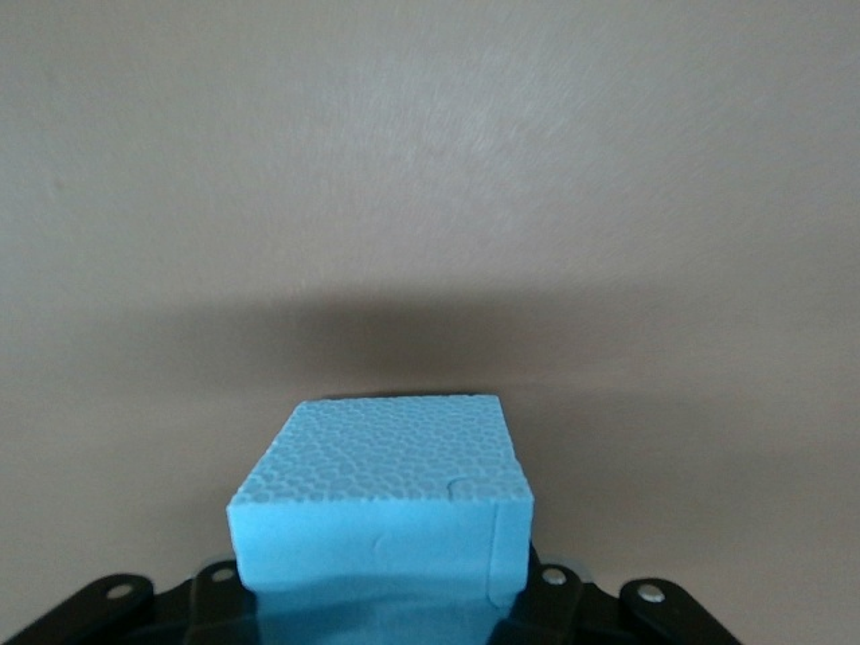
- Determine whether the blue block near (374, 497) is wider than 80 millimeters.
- No.
